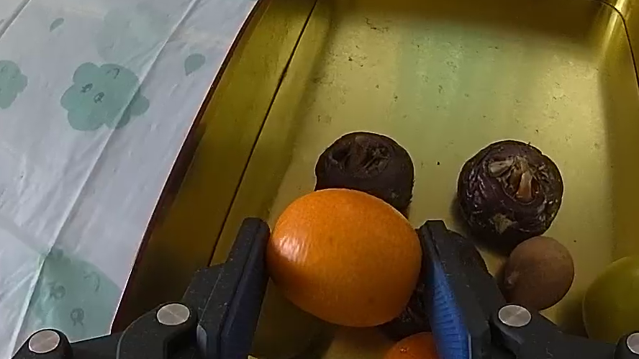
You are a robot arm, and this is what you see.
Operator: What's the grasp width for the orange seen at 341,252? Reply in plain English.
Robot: About 3.7cm across.
